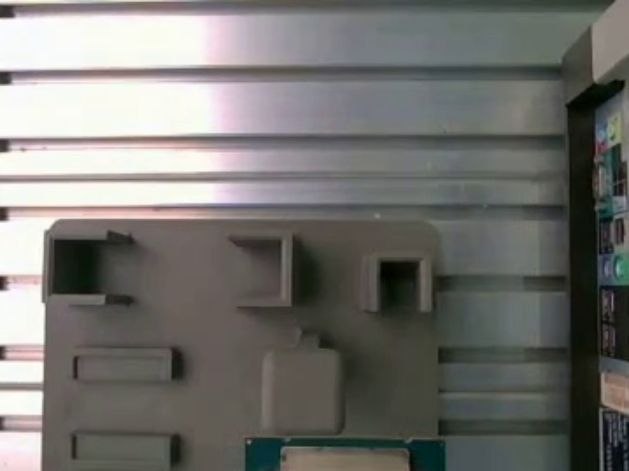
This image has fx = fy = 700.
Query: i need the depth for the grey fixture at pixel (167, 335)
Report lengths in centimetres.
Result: 38.3 centimeters
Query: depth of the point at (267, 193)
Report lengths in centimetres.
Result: 39.6 centimeters
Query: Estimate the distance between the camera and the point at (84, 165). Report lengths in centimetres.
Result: 39.9 centimeters
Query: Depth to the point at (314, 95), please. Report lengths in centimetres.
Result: 39.9 centimeters
